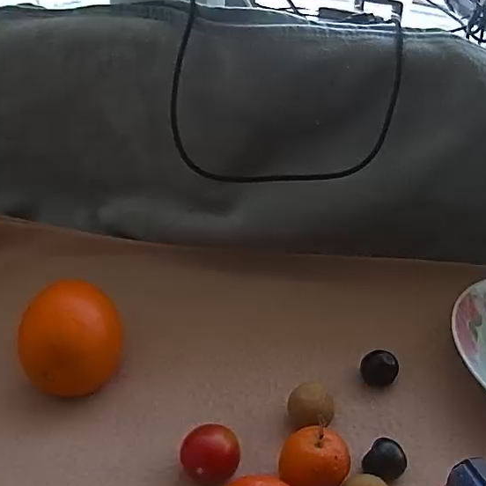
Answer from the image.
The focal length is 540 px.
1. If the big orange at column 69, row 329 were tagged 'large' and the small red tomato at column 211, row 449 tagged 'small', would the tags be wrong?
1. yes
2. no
2
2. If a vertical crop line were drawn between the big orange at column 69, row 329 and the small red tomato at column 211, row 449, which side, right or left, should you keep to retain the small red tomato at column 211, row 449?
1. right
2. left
1
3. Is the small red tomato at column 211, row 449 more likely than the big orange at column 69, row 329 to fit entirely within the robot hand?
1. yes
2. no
1
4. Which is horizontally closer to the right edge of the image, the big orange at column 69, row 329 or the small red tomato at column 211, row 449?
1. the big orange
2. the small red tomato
2
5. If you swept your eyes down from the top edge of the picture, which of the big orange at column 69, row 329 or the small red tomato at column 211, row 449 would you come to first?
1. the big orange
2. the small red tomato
1
